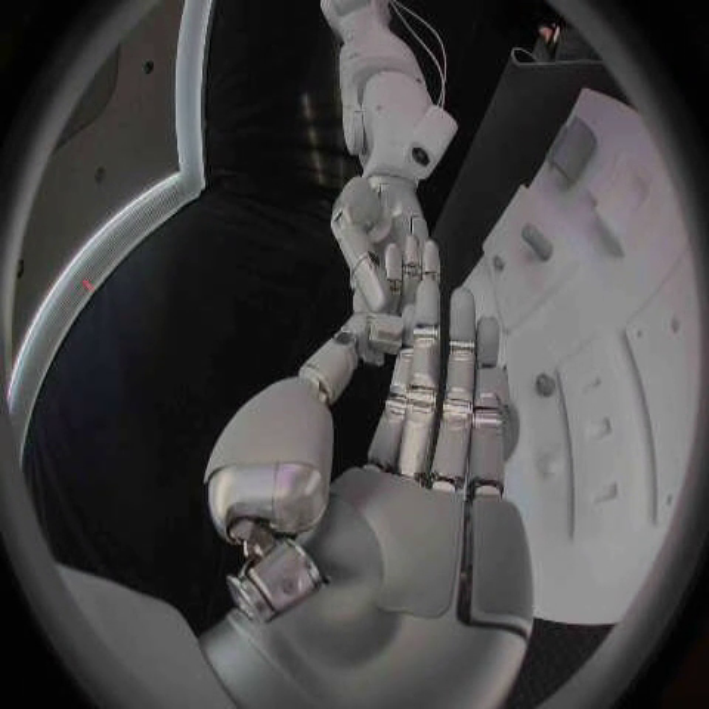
Depth-wise, of the spot at pixel x=220, y=331 and the spot at pixel x=519, y=207, the nearer is the spot at pixel x=519, y=207.
The spot at pixel x=269, y=260 has a depth from the camera of 43 inches.
By my estimate, the spot at pixel x=263, y=306 is 36 inches from the camera.
The spot at pixel x=479, y=307 appears at a camera distance of 11 inches.
